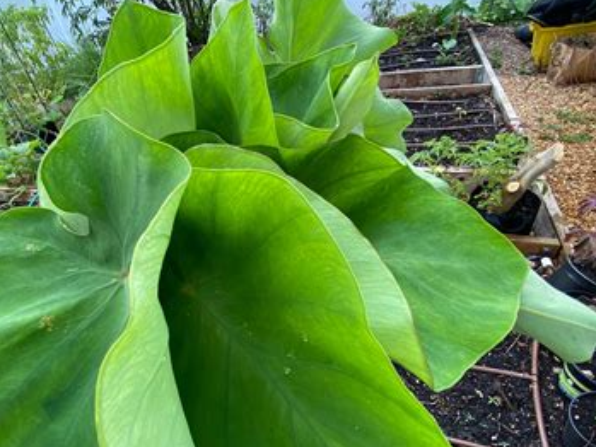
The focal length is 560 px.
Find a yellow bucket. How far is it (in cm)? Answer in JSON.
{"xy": [560, 33], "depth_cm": 284.3}
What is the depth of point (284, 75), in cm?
67.7
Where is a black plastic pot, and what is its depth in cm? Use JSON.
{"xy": [584, 430], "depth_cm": 126.5}
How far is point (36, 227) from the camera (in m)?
0.624
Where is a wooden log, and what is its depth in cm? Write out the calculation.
Location: (528, 176)
Endpoints: (496, 208), (562, 144)
Apparent span = √((562 - 496)² + (208 - 144)²) = 92 px
Real span ≈ 27.0 cm
Depth = focal length · real span / apparent span = 560 · 27.0 / 92 = 164.3 cm
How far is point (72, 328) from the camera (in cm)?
58.9
